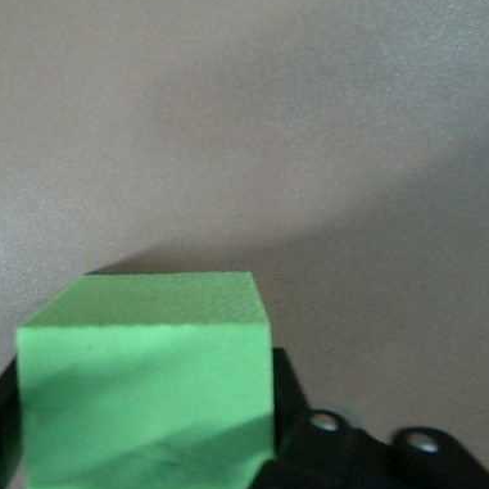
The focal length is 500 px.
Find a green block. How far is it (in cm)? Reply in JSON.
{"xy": [145, 368], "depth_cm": 11.6}
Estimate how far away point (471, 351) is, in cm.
17.3
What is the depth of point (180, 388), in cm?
11.6
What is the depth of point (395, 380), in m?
0.175
